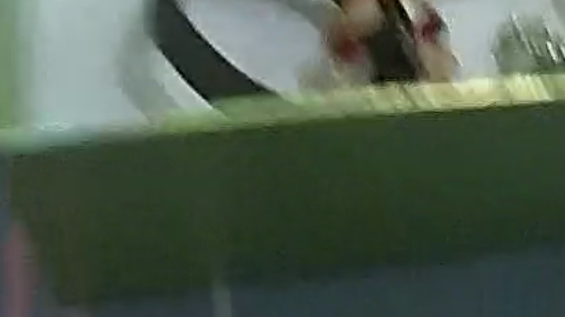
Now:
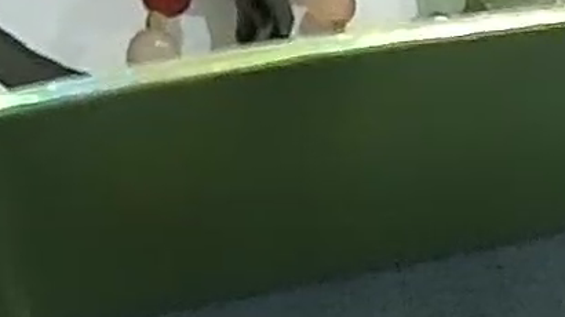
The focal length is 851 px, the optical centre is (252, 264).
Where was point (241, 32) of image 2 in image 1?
[381, 74]
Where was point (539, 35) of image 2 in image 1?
out of view
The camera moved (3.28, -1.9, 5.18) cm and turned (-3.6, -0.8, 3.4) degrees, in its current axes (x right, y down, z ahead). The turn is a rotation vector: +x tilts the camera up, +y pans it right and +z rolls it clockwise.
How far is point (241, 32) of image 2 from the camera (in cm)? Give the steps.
Same point in image 1: (381, 74)
Lens distortion: too large to triangulate
Depth by eye: about 14.5 cm
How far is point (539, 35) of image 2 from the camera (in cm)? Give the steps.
Same point in image 1: out of view, so can't triangulate
Depth by eye: about 7.4 cm
